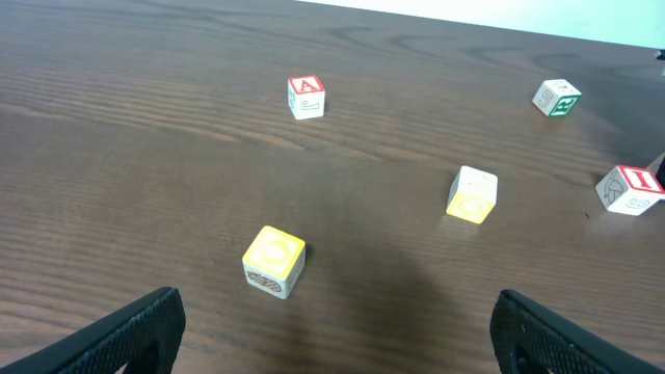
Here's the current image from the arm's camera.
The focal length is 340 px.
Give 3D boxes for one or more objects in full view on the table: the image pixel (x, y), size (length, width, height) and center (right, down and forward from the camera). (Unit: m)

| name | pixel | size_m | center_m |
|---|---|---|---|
| yellow alphabet block | [274, 260] | [0.033, 0.031, 0.032] | [-0.036, 0.052, 0.218] |
| yellow alphabet block | [473, 193] | [0.033, 0.028, 0.031] | [0.110, 0.009, 0.272] |

